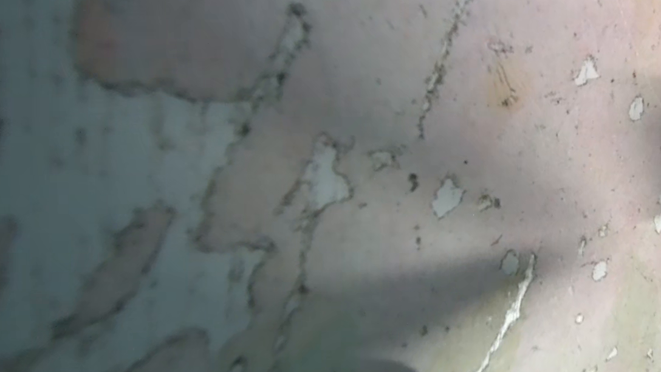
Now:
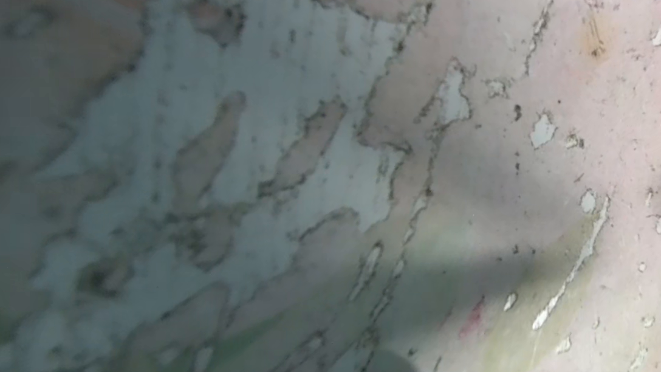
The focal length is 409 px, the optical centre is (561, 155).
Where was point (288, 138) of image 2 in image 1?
[90, 262]
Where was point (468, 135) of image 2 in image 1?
[351, 217]
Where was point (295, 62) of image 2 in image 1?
[90, 169]
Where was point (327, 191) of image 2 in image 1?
[157, 314]
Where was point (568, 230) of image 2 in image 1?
[488, 297]
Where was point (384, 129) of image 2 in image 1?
[233, 229]
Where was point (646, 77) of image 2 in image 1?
[571, 120]
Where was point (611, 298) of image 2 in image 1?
[545, 358]
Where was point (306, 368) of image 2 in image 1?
out of view
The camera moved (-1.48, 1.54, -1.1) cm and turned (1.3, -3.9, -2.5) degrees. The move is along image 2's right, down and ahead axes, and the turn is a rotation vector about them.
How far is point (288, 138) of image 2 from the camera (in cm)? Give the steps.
Match in image 1: (90, 262)
Lens distortion: small, but non-square pixels can throw off triangulation
Estimated depth ≈ 7.3 cm
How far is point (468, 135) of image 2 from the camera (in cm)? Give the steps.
Match in image 1: (351, 217)
Lens distortion: small
Without the rotation = (351, 217) rotated by (-1.3, 3.9, 2.5) degrees = (382, 216)
Shift in x = 382 - 468 = -86 px
Pixels from centre = 382 - 561 = -179 px
Depth = (focal length × move right - pixels from centre × move ahead) / shift = (409 × (-1.48) - (-179) × (-1.1)) / (-86) = (-605.32 - 196.9) / (-86) = -802.22 / (-86) = 9.3 cm
